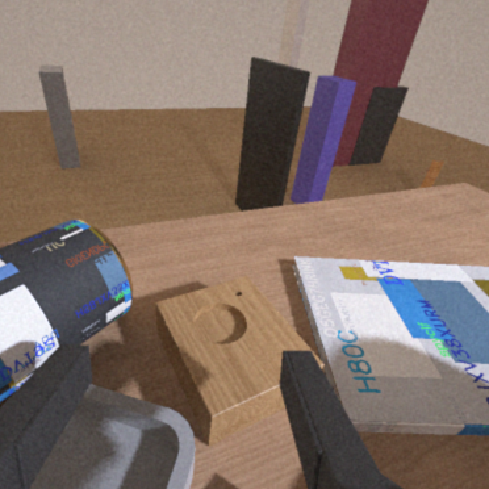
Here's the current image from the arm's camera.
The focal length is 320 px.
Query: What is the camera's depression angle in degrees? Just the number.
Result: 34
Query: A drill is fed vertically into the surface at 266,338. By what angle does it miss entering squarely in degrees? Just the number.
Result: 0
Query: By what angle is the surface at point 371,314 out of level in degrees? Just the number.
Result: 0
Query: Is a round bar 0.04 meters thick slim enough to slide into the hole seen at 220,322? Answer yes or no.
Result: no
